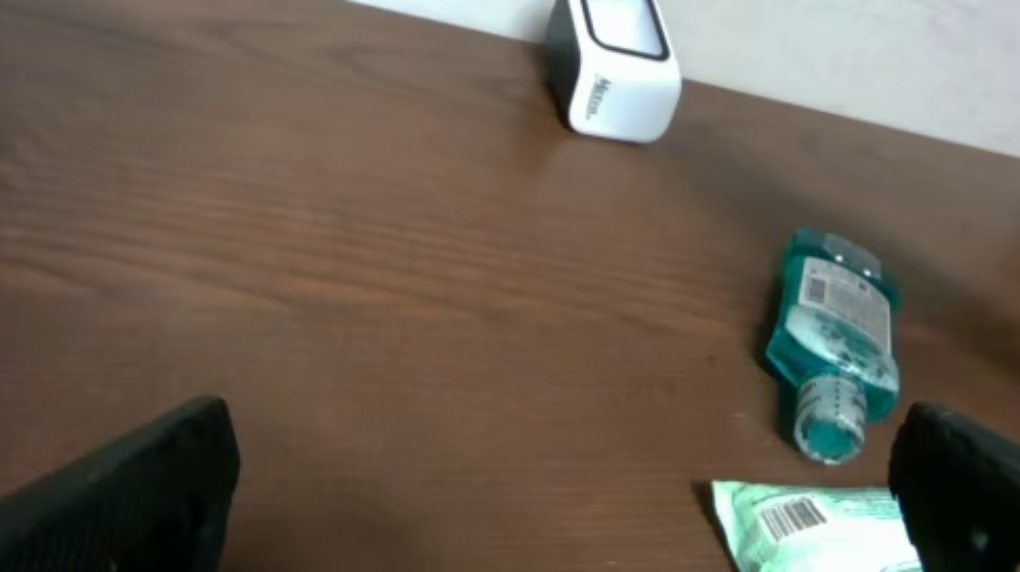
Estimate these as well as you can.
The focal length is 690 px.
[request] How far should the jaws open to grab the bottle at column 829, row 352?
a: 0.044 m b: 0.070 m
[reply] b
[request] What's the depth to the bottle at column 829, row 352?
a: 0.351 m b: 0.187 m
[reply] a
